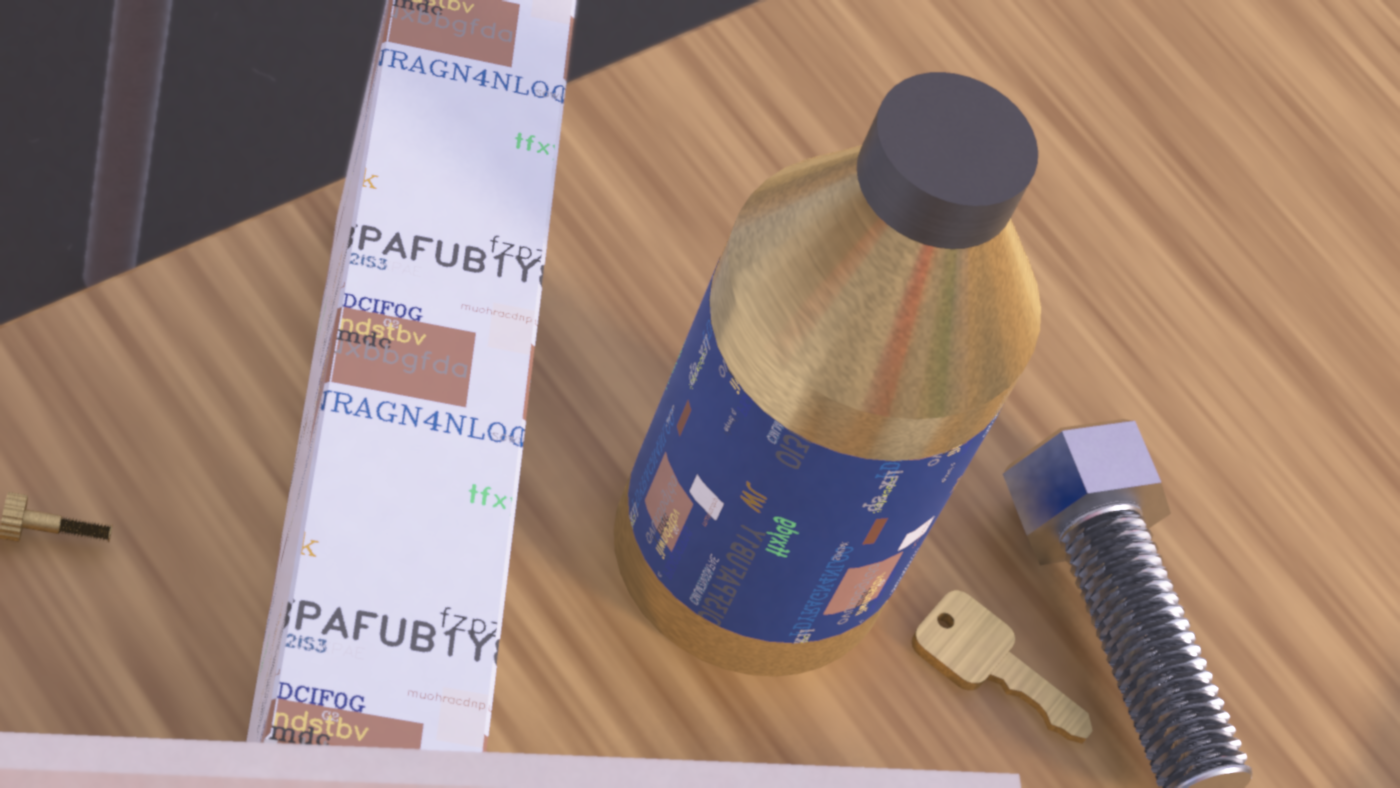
Query: Depth to point x=198, y=352, please. A rough figure will do.
Result: 63 centimeters
Query: Depth estimate for the bolt seen at x=44, y=522, please. A rough figure will do.
Result: 59 centimeters
Query: Find the distance between point x=235, y=231 and the camera. A rough figure will do.
Result: 65 centimeters
Query: How far into the scene is the key seen at x=991, y=659, counting from the camera? A rough figure will do.
Result: 63 centimeters
Query: Point x=474, y=636 nearer to the lens than point x=1119, y=742?
Result: Yes
